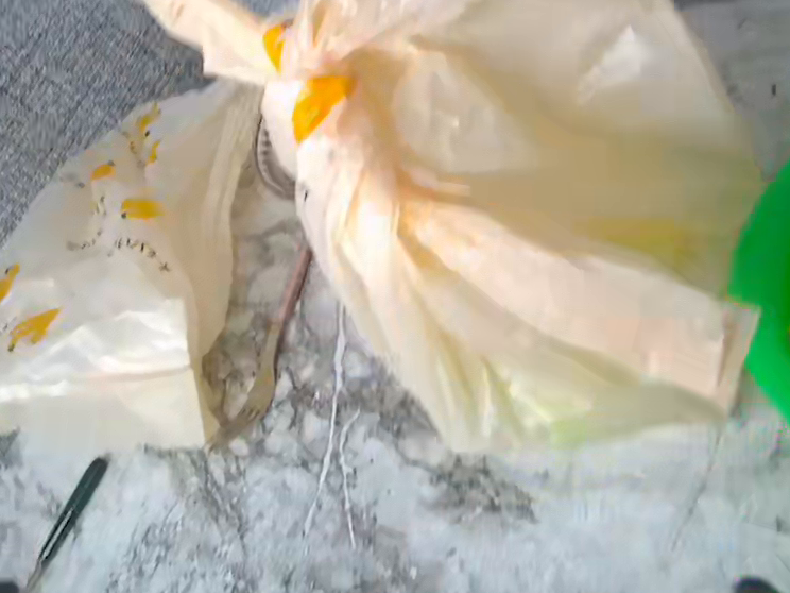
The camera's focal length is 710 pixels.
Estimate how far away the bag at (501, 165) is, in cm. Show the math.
Real size ≈ 17.9 cm
Opposite edges: (312, 246), (717, 74)
Size in the image = √((717 - 312)² + (246 - 74)²) = 440 px
Distance from the camera = focal length · real size / size in the image = 710 · 17.9 / 440 = 28.9 cm
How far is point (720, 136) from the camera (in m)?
0.303
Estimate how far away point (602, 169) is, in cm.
29.4
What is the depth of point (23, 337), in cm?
54.2
